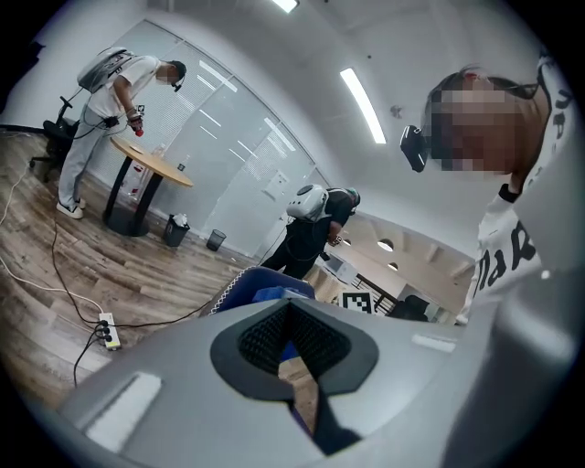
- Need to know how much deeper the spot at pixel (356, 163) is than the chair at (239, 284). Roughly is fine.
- 10 ft
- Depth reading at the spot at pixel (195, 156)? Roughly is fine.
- 5 ft
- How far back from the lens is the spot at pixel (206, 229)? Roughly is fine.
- 7 ft
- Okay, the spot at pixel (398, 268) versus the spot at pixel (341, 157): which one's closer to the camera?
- the spot at pixel (341, 157)
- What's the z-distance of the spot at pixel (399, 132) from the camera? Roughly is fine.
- 6 ft
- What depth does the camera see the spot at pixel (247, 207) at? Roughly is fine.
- 8 ft
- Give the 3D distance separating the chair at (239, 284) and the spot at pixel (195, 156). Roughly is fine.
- 7 ft
